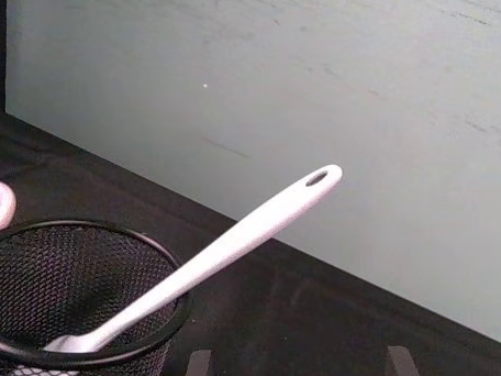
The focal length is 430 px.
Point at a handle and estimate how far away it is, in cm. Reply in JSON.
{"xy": [298, 197], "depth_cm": 17.7}
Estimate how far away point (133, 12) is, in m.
0.735
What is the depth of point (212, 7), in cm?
69.0
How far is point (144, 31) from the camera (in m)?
0.741
